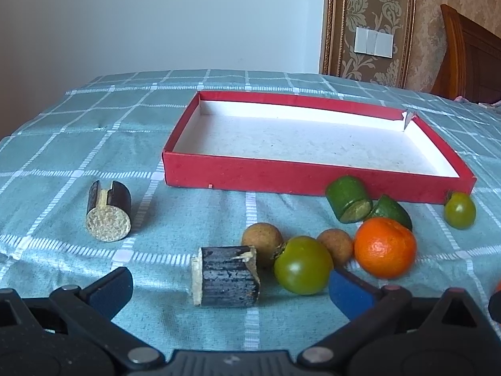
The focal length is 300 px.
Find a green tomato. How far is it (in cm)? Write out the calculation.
Position in the image: (303, 267)
Edge pixels: (289, 291), (319, 242)
Apparent size = sqrt((319 - 289)^2 + (291 - 242)^2) = 57 px
True size ≈ 3.3 cm
Distance = focal length * true size / apparent size = 300 * 3.3 / 57 = 17.4 cm
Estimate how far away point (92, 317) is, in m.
0.073
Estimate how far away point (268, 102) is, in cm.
39.6
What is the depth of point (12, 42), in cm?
64.8
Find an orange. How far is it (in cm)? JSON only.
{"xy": [385, 247], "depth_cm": 16.5}
